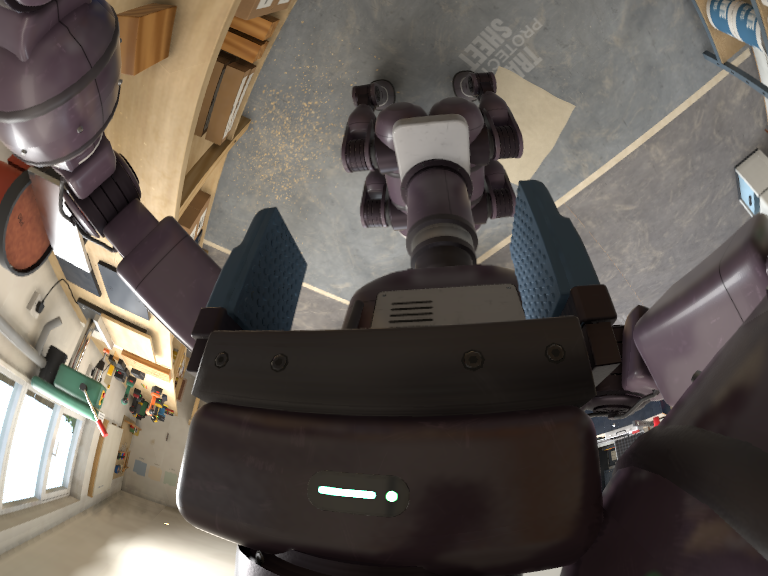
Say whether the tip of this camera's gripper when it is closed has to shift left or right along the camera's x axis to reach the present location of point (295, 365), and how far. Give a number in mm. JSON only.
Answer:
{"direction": "left", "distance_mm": 26}

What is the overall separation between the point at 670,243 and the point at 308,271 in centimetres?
259.2

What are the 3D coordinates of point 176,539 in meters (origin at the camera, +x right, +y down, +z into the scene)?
(-1.959, 2.374, 1.863)

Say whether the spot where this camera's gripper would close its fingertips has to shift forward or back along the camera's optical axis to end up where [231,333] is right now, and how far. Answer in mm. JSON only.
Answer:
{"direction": "back", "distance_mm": 51}

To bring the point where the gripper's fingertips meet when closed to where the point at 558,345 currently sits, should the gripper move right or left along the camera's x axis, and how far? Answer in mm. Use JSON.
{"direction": "right", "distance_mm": 31}

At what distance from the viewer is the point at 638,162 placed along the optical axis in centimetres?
119.0

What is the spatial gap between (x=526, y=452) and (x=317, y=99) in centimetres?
142.0

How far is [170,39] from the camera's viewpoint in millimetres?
298

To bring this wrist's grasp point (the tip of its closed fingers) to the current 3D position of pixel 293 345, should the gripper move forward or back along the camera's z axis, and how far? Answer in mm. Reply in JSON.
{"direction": "back", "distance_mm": 57}

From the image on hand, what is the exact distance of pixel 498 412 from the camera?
0.187 ft

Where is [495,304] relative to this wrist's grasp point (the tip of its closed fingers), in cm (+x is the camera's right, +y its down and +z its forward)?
(14.1, 4.7, 27.2)

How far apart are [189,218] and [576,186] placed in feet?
6.19

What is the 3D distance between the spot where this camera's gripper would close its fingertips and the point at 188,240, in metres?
0.32

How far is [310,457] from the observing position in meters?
0.05

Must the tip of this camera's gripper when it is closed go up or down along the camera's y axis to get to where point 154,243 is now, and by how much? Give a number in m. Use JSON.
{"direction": "up", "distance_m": 0.028}

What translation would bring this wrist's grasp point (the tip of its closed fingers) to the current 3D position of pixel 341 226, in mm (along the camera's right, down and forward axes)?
(-246, -322, 1634)

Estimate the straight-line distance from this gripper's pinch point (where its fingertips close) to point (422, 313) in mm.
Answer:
291

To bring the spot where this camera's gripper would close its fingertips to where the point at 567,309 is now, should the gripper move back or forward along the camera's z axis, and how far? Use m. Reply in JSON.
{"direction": "back", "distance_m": 0.053}

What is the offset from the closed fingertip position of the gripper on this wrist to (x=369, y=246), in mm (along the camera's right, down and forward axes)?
(-93, -222, 1754)

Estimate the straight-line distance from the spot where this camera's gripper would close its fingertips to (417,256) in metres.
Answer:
0.53
